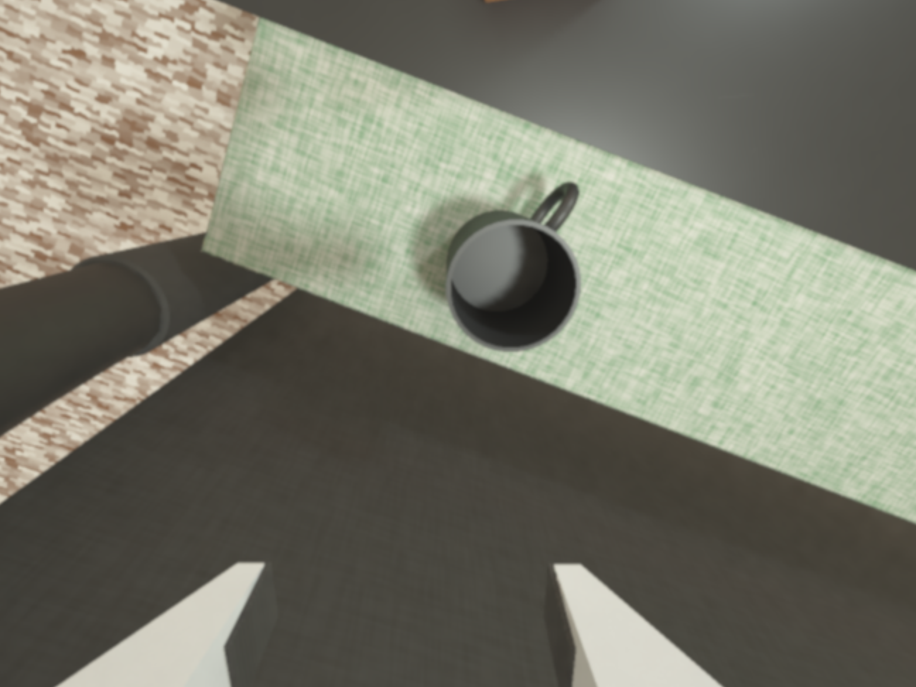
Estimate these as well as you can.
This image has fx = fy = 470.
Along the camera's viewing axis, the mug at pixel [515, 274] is 409 mm out.
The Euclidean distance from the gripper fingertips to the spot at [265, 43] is 394 mm.
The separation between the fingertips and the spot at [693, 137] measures 397 mm.
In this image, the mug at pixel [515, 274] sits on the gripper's right.
